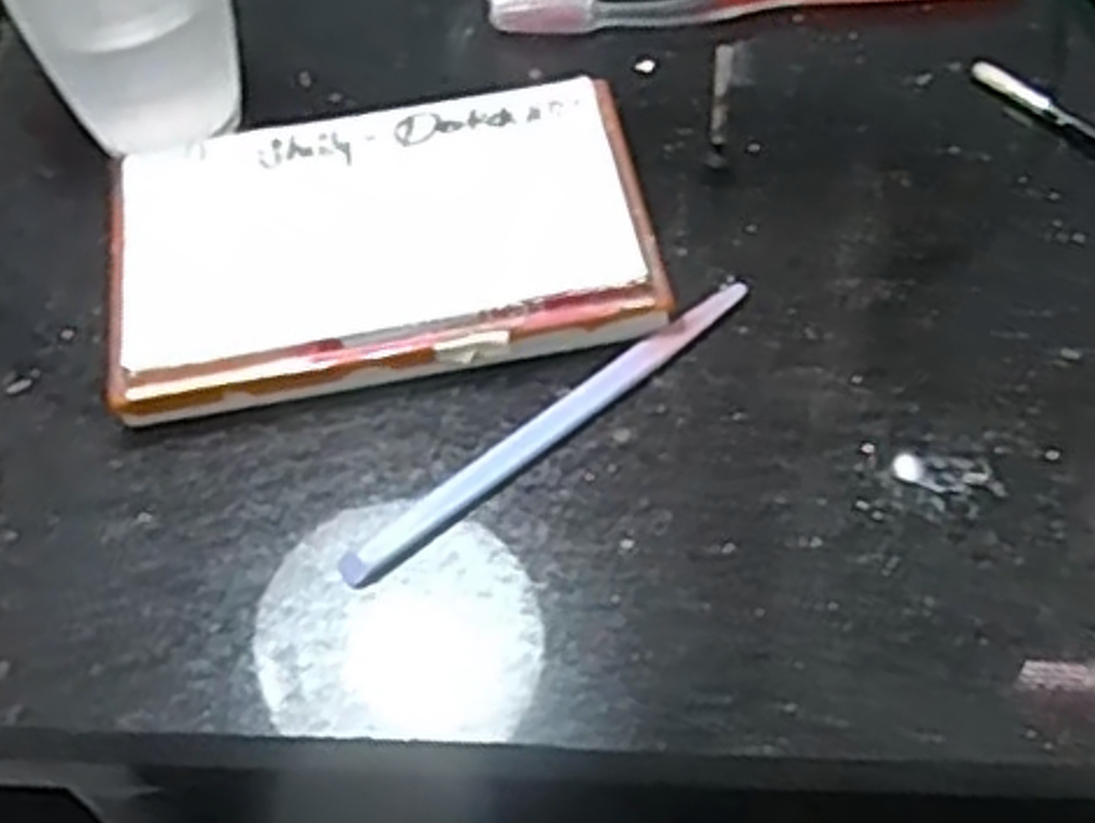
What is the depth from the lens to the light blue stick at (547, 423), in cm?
36.6
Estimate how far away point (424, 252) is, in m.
0.383
